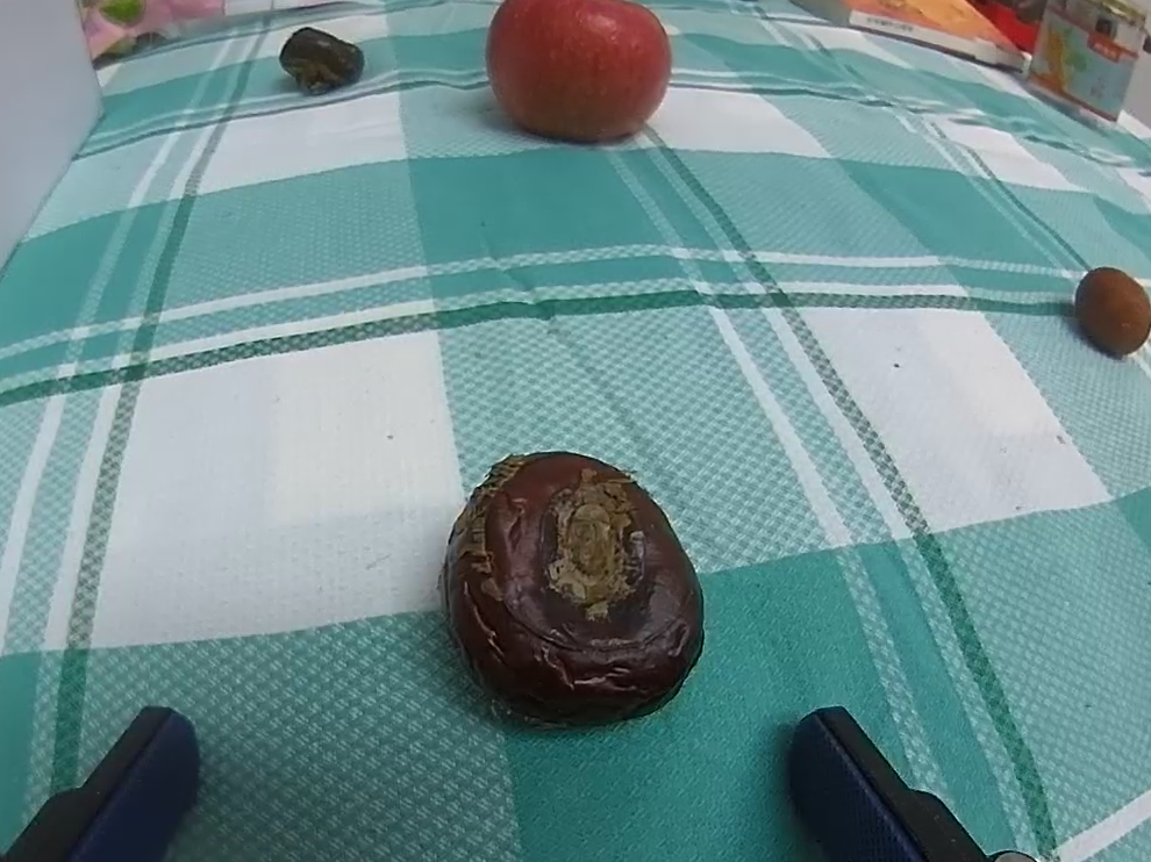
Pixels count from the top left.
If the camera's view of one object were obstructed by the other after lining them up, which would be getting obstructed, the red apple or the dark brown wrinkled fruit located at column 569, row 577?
the red apple
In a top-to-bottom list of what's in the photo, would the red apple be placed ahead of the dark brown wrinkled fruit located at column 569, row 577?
yes
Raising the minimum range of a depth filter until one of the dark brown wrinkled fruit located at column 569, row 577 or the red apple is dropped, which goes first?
the dark brown wrinkled fruit
